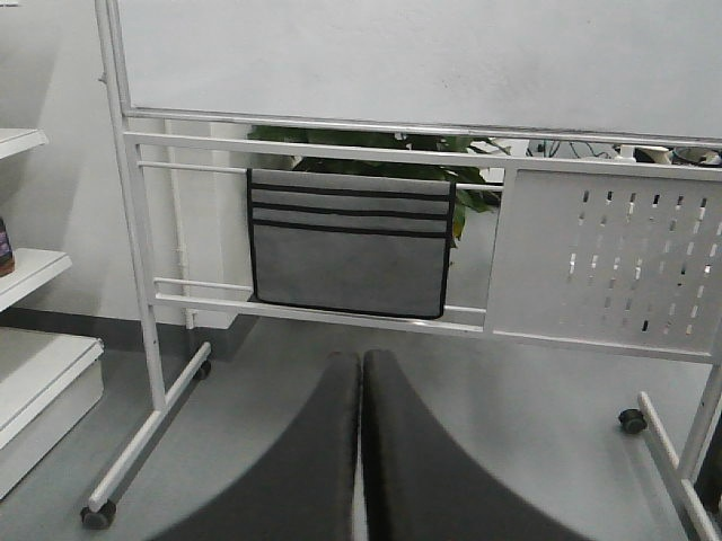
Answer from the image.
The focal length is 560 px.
Estimate, in the real 3D scene, the distance from the point at (191, 277) to the point at (455, 361). Give it in m. Tell me briefly.
=> Approximately 0.86 m.
How much more distant from the viewpoint is the point at (455, 361) than the point at (637, 325)? Give it in m. Tell me briefly.
=> 0.69 m behind.
Is the point at (429, 275) further away from the camera than the point at (63, 393)?
=> no
Depth estimate for the point at (292, 482), please. Give it in m. Tell me briefly.
=> Close to 0.07 m.
Next, the distance between the point at (637, 325) and the point at (292, 482). Give it in m. Tell me briefly.
=> roughly 1.17 m
What's the depth of the point at (191, 277) in this frame? Give it in m. Tell me briefly.
=> Approximately 1.64 m.
What depth would a depth sensor at the camera report for the point at (205, 331)? Give it in m. Tell me briefly.
=> Somewhere near 1.73 m.
Between the point at (63, 393) and the point at (429, 275), what's the distance? Give it in m. Tell me briefly.
=> roughly 0.98 m
